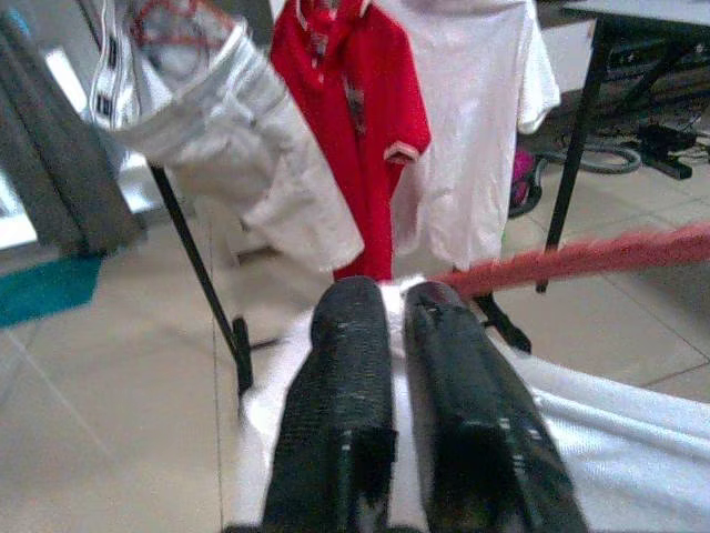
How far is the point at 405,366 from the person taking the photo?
0.087 meters

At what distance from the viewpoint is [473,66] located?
761mm

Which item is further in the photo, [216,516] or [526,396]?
[216,516]

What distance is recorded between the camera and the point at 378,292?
0.089 meters

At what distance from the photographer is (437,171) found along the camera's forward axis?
88.3cm

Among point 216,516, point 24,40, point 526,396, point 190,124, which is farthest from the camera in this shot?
point 24,40

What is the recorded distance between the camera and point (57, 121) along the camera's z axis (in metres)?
1.243

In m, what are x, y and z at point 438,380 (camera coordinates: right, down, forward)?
(0.011, 0.016, 0.063)

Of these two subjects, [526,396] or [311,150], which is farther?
[311,150]

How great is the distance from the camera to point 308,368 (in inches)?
2.76

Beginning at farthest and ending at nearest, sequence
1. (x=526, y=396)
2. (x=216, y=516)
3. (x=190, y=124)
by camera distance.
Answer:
(x=216, y=516) → (x=190, y=124) → (x=526, y=396)

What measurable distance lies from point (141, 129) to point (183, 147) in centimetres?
5.9

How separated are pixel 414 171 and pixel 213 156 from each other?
1.290 feet

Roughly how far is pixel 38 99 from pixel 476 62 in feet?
3.753

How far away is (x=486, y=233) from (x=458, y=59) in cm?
33.6

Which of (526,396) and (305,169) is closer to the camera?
(526,396)

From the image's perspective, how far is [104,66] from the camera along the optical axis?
2.068ft

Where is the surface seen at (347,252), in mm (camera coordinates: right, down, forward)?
(-19, -26, 822)

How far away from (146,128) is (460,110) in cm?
51.8

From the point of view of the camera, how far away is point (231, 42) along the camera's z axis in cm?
57.9

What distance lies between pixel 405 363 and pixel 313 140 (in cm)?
64.9

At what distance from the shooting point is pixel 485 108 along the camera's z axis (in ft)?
2.593

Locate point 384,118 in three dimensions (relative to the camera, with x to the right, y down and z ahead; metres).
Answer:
(0.042, -0.240, 0.729)
